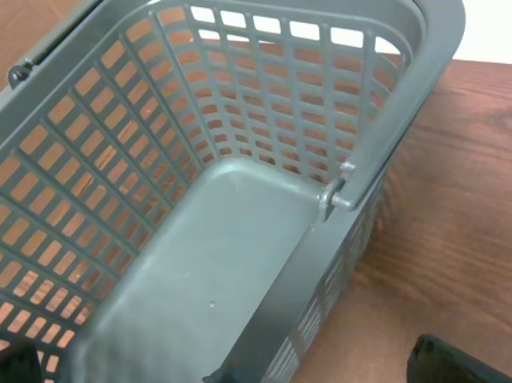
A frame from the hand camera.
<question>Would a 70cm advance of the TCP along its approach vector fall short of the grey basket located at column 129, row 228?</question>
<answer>no</answer>
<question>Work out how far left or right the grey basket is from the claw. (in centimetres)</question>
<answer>left 11.1cm</answer>
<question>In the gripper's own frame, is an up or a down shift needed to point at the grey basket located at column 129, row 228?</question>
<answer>down</answer>
